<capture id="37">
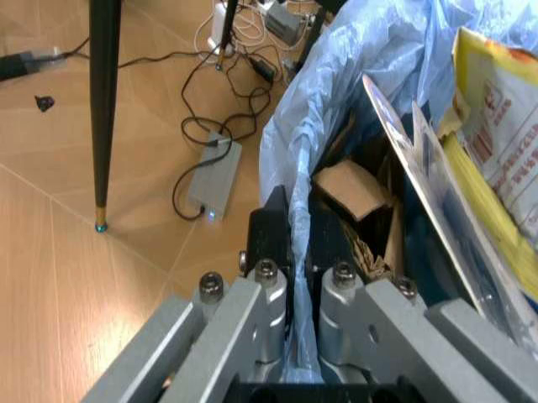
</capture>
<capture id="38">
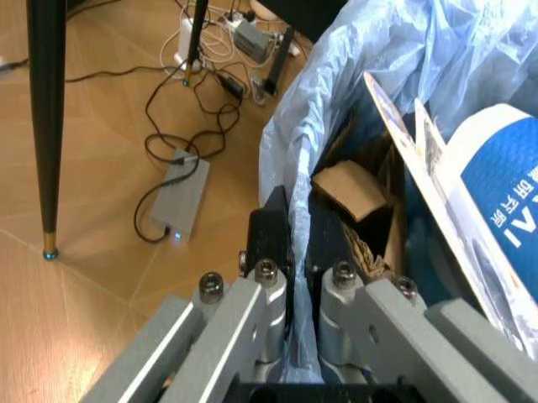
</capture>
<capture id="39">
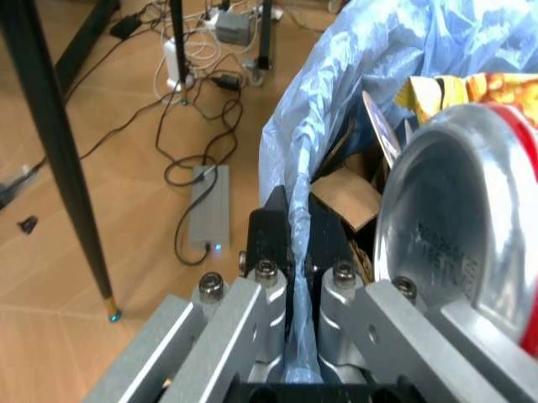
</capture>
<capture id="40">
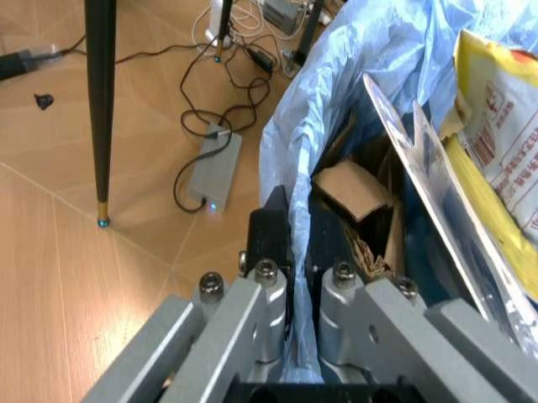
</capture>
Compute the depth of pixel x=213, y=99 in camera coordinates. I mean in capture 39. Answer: 128.7 cm
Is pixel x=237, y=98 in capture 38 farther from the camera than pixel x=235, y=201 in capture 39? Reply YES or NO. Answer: YES
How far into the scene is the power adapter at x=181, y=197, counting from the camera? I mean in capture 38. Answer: 93.7 cm
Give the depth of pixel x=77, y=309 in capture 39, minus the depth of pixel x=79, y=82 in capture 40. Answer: -20.7 cm
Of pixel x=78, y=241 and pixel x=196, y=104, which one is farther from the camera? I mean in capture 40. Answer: pixel x=196, y=104
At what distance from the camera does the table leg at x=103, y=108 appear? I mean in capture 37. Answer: 53.8 cm
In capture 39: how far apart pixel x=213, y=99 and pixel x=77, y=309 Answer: 83.3 cm
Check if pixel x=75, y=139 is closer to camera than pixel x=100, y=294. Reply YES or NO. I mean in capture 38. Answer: NO
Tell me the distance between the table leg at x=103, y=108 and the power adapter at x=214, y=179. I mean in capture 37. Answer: 46.8 cm
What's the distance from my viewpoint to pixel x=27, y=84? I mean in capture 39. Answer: 37.8 cm
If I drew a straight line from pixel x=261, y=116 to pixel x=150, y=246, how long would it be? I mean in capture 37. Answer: 65.0 cm
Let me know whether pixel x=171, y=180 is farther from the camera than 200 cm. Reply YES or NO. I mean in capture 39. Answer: NO
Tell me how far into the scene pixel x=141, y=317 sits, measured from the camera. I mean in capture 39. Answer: 80.0 cm
